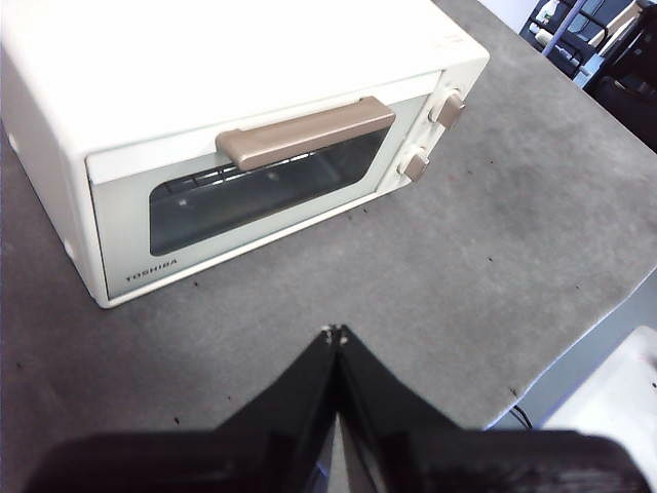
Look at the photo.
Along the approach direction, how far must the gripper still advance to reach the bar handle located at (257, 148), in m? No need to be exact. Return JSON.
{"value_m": 0.18}
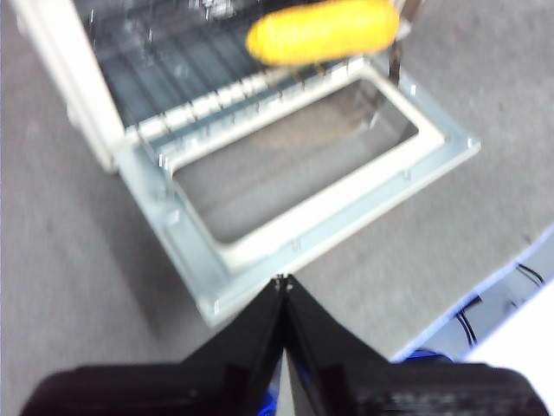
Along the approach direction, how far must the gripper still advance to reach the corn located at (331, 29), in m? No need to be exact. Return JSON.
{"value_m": 0.26}
